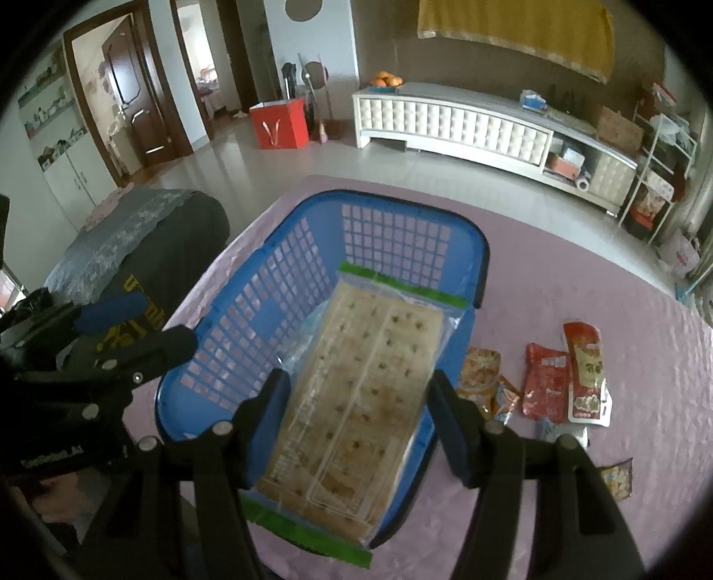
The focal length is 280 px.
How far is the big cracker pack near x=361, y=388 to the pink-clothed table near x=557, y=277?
About 37.4 centimeters
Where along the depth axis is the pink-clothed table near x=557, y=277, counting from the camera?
About 32.3 centimeters
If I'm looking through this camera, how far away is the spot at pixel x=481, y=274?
About 18.1 centimeters
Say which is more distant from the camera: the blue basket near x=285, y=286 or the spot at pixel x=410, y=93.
The spot at pixel x=410, y=93
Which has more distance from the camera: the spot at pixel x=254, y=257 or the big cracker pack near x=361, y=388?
The spot at pixel x=254, y=257
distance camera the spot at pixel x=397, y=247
About 26.9 centimeters
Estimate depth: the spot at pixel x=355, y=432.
About 9.3 centimeters
